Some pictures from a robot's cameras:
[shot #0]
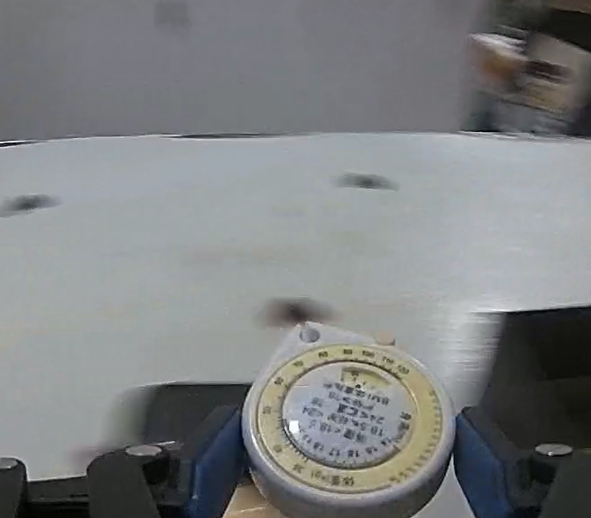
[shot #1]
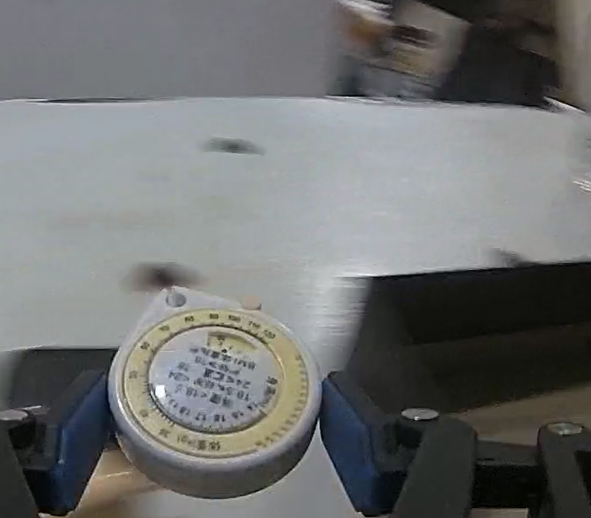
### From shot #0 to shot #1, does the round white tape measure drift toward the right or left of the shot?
left

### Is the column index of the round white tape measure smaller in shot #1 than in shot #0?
yes

